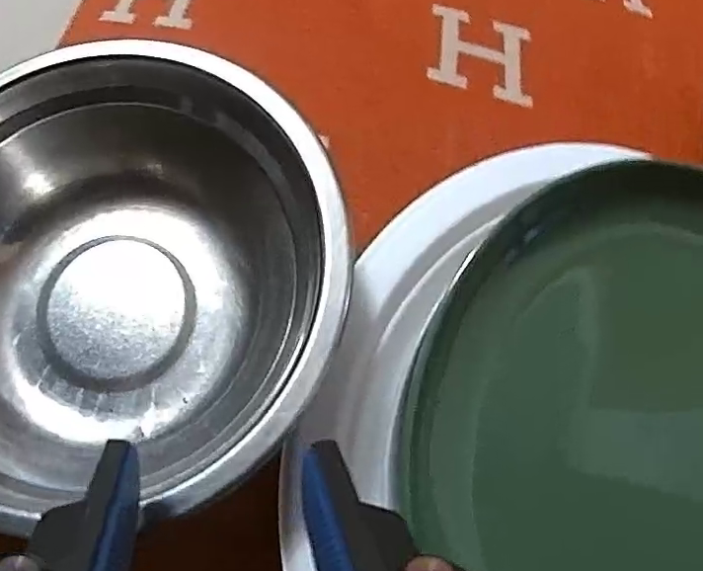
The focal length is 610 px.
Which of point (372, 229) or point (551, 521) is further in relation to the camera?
point (372, 229)

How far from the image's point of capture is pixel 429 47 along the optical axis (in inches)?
9.50

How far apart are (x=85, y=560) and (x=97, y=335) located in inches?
4.69

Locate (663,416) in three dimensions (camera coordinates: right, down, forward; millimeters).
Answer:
(100, 39, 168)

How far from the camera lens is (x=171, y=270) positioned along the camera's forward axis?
191mm

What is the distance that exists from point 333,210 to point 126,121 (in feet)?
0.27

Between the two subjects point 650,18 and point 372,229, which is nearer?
point 372,229

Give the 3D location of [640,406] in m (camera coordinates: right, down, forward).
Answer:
(0.091, 0.035, 0.169)

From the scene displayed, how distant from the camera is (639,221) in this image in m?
0.18

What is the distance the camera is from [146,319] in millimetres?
185

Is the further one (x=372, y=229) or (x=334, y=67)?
(x=334, y=67)

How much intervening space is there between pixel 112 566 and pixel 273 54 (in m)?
0.21

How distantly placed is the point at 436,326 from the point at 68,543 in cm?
11.1

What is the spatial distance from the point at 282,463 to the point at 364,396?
3.0 cm

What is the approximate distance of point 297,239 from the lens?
0.17 m

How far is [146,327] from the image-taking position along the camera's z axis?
7.26 inches

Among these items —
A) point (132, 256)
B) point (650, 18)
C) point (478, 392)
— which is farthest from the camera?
point (650, 18)

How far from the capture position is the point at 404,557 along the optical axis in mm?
88

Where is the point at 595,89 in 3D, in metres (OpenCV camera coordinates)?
(0.111, -0.084, 0.241)

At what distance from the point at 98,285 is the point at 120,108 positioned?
0.06 m

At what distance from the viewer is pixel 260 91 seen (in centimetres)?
16.6

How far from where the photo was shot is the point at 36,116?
17.5 cm

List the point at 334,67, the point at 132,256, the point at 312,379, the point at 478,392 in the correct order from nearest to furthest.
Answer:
the point at 312,379 → the point at 478,392 → the point at 132,256 → the point at 334,67
